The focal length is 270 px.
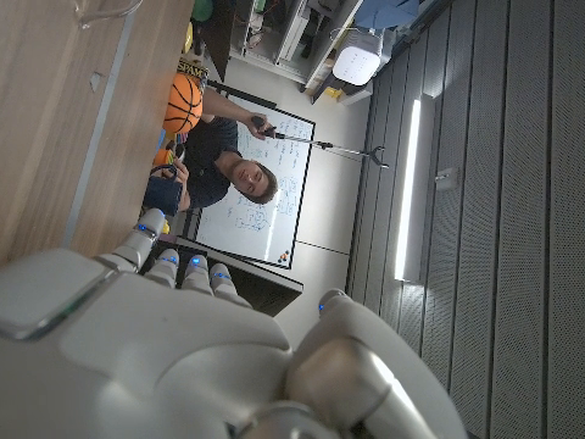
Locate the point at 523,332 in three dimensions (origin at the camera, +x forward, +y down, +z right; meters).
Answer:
(1.297, 0.448, 0.970)

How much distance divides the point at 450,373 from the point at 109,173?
5.938 feet

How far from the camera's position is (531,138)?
1451mm

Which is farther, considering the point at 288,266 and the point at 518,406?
the point at 288,266

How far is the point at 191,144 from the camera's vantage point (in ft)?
4.348

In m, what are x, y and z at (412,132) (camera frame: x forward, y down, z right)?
(2.014, -0.553, 0.805)

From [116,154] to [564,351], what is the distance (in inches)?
62.74

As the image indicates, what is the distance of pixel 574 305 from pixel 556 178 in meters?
0.488

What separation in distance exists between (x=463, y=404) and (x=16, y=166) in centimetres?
185.4

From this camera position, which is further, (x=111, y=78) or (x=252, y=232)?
(x=252, y=232)

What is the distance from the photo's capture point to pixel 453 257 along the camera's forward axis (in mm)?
1687

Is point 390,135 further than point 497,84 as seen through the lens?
Yes

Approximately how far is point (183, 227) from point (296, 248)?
103.4cm

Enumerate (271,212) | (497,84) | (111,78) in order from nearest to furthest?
(111,78)
(497,84)
(271,212)

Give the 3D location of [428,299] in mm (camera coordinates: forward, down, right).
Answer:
(1776, 454, 811)

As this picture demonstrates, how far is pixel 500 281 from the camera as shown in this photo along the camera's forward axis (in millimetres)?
1435

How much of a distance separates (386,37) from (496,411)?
98.62 inches

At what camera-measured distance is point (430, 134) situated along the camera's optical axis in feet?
6.698

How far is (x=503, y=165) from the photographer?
5.063 ft

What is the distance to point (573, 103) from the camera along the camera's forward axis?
1331 mm

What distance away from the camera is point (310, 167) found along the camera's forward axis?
8.545 feet

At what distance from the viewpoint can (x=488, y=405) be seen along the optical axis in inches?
53.11

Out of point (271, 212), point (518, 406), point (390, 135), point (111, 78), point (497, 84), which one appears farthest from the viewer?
point (390, 135)
